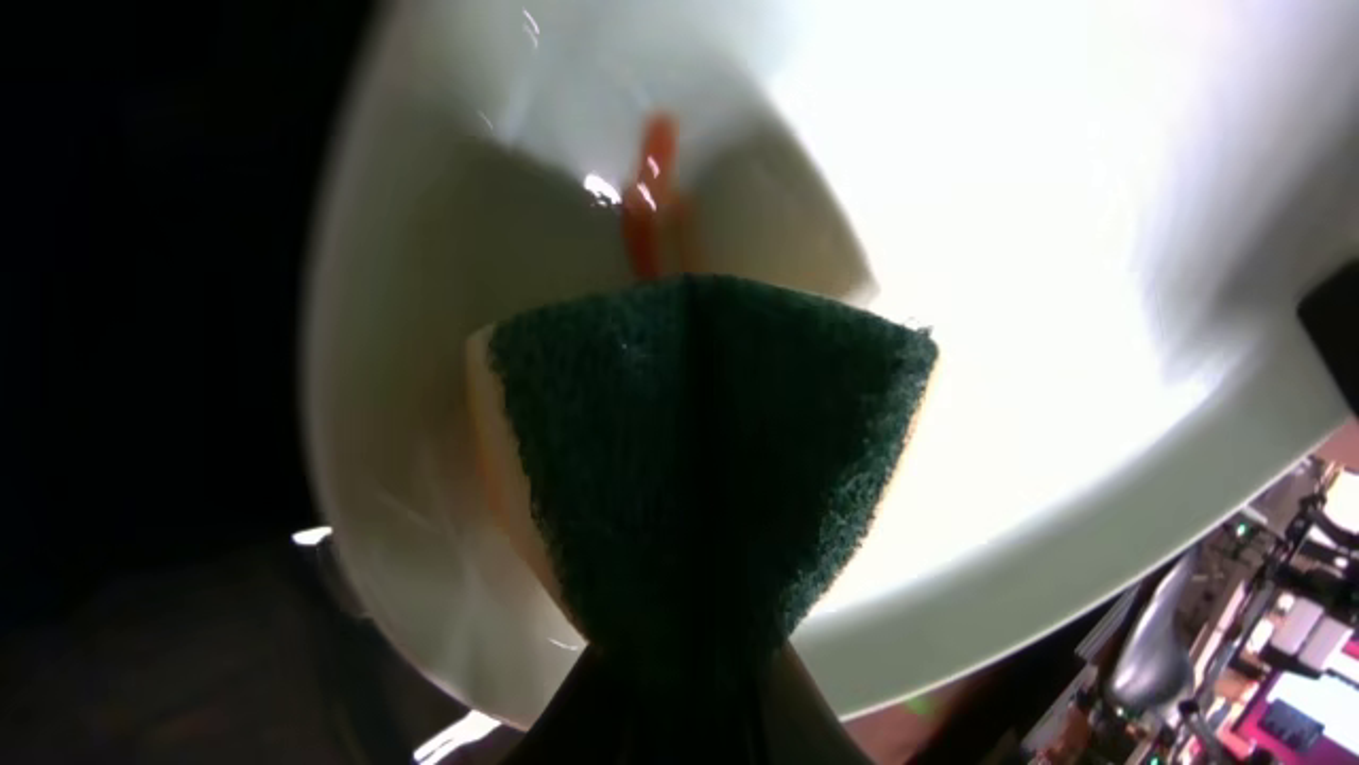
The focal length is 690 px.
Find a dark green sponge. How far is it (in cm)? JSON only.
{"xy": [714, 394], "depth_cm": 7.1}
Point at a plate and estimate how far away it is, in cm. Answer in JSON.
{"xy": [1045, 173], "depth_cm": 10.8}
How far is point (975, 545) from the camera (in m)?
0.165
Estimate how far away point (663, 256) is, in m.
0.095
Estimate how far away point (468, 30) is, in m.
0.070
